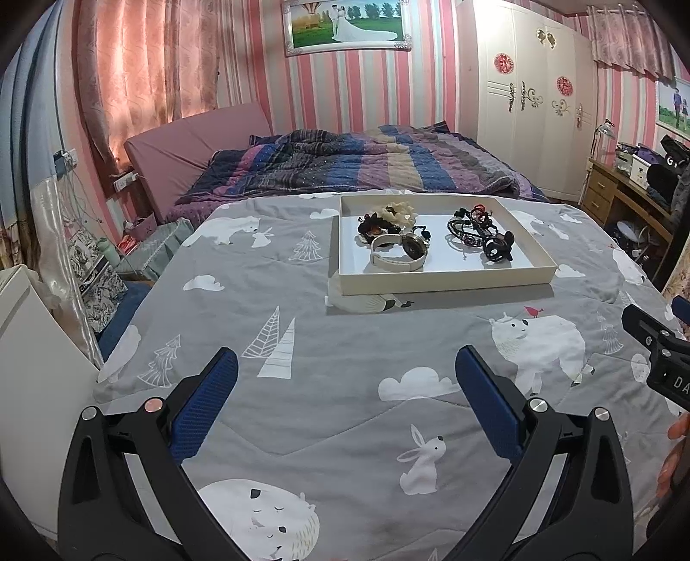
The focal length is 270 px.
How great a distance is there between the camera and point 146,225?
3.808 feet

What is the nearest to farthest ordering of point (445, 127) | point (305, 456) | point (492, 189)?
point (305, 456) < point (492, 189) < point (445, 127)

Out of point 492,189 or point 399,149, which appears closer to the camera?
point 492,189

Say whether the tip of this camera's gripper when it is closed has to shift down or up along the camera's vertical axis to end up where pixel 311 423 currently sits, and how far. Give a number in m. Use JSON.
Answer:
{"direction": "down", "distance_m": 0.096}

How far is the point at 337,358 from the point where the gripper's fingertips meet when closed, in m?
0.14

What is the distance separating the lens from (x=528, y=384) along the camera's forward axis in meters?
0.21

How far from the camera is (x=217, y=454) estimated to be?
0.593 feet

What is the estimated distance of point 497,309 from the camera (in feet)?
0.97

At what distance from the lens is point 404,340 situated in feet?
0.91

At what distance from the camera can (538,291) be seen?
31.4 cm

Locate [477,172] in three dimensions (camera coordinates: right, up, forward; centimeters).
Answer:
(74.0, 57.1, 127.7)

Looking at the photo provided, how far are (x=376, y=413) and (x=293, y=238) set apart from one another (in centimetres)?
31.6

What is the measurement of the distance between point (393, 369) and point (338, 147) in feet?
5.70

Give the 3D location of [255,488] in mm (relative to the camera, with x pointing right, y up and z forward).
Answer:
(-74, -177, 159)

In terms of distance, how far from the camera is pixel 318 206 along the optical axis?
53.7 centimetres

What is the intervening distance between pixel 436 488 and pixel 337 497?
0.08 m

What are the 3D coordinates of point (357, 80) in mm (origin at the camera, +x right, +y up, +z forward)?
(135, 2100, 2310)

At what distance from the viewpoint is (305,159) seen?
1.66 m

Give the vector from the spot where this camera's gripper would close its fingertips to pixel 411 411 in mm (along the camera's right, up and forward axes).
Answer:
(60, -88, 83)

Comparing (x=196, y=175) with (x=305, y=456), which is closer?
(x=305, y=456)

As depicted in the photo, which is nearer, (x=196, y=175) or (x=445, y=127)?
(x=196, y=175)

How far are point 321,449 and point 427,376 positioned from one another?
0.402 feet

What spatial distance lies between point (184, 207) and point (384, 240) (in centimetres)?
137.2

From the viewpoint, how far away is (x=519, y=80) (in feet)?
5.15

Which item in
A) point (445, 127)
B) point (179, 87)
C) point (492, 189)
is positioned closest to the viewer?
point (492, 189)

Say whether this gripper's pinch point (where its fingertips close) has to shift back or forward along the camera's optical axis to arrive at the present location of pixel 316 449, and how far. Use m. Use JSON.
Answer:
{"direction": "forward", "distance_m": 0.060}

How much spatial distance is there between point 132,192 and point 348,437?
166.4 centimetres
